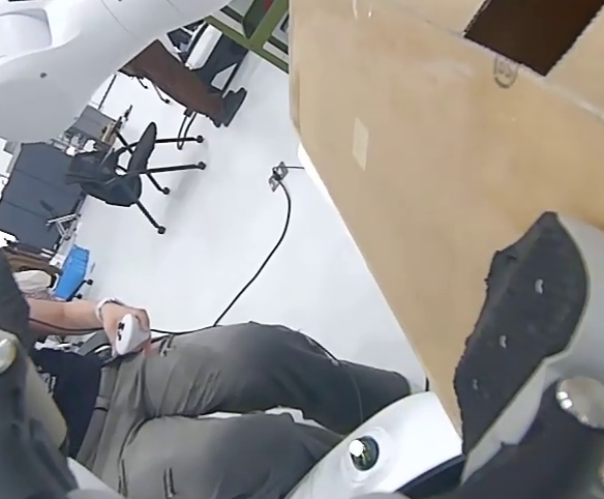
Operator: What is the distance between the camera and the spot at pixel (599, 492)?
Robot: 7 cm
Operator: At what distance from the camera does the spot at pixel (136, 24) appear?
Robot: 41 cm
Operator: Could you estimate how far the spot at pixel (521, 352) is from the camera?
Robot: 8 cm
